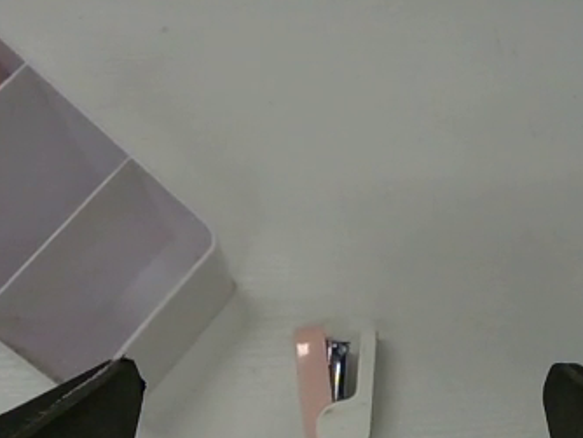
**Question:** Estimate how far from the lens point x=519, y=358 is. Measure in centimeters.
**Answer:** 34.3 centimeters

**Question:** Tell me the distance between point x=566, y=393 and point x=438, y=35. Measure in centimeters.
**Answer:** 32.9 centimeters

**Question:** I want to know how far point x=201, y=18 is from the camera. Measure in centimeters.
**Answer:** 43.7 centimeters

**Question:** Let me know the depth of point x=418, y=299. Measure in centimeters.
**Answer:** 35.9 centimeters

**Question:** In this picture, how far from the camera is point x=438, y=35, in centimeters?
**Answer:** 42.3 centimeters

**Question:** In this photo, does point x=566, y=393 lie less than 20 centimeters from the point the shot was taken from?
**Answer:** yes

